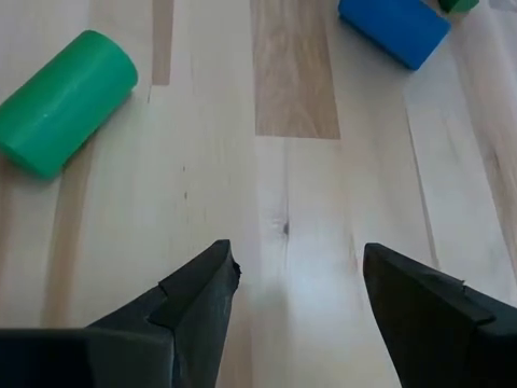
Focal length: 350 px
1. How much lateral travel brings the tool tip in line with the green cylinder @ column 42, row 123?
Left by 3.8 inches
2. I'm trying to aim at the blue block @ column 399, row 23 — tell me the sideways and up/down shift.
Right by 2.5 inches; up by 3.1 inches
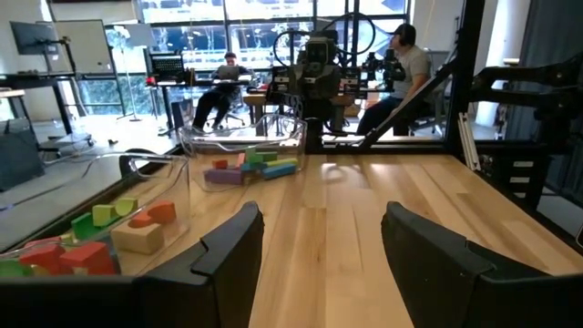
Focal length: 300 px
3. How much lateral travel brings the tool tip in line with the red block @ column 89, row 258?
Left by 8.7 inches
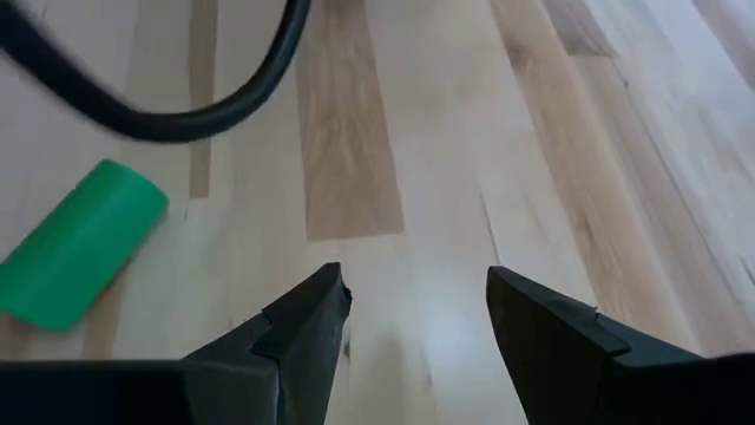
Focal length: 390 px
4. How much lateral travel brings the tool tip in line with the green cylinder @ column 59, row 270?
Left by 4.8 inches
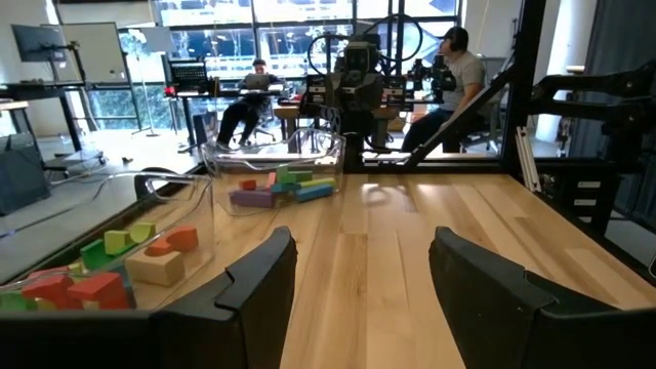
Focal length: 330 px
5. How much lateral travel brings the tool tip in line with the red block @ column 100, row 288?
Left by 8.7 inches
